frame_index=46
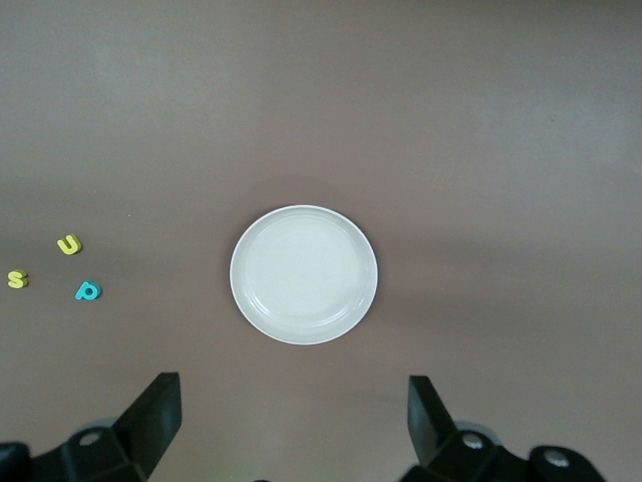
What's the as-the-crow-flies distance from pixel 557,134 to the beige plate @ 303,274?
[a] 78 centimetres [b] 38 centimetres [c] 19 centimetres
[b] 38 centimetres
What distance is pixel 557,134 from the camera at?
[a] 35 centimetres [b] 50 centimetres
[b] 50 centimetres
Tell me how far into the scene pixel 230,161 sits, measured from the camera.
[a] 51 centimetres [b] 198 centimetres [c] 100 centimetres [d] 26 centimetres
[a] 51 centimetres
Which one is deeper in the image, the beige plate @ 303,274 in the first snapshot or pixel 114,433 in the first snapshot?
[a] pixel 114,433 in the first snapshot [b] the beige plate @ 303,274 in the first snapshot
[b] the beige plate @ 303,274 in the first snapshot
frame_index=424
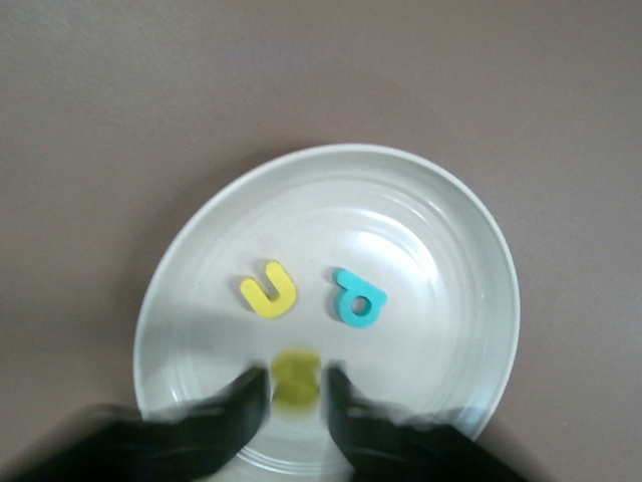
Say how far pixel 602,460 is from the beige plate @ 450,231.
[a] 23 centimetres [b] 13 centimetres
[a] 23 centimetres
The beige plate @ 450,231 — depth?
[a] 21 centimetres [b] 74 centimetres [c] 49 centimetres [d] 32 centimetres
[a] 21 centimetres
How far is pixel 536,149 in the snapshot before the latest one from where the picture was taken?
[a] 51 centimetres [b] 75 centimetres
[a] 51 centimetres
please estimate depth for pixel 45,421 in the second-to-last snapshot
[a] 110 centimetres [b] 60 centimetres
[b] 60 centimetres
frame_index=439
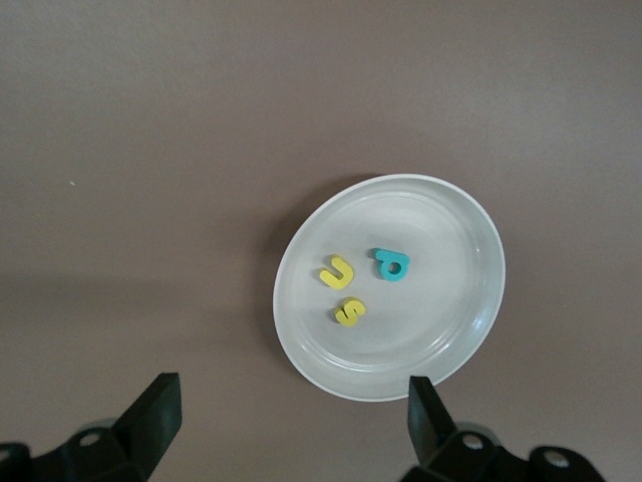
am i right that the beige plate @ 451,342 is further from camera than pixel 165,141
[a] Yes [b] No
[a] Yes
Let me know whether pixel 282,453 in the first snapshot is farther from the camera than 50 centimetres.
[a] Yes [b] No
[a] Yes
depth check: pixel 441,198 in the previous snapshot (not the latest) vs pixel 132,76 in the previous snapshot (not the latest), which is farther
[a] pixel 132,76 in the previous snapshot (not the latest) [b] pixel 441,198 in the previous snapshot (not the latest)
[b] pixel 441,198 in the previous snapshot (not the latest)
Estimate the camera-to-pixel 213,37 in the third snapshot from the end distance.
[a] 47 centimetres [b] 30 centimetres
[a] 47 centimetres
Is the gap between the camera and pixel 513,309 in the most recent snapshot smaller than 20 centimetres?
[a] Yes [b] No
[b] No
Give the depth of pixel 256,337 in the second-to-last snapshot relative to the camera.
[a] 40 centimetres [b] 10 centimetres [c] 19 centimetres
[c] 19 centimetres
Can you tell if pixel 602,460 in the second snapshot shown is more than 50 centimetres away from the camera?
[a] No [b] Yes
[a] No
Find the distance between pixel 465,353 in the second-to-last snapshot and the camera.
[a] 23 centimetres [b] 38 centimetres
[a] 23 centimetres
